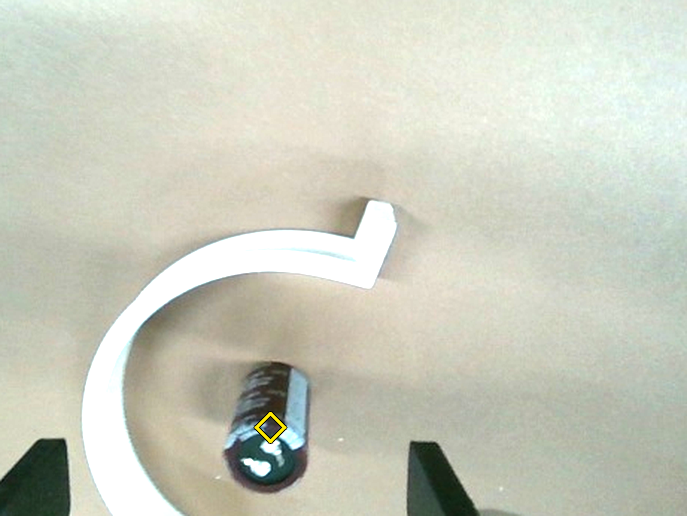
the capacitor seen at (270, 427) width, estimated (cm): 2.7
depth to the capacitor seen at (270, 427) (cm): 19.5
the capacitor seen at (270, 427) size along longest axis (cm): 5.1
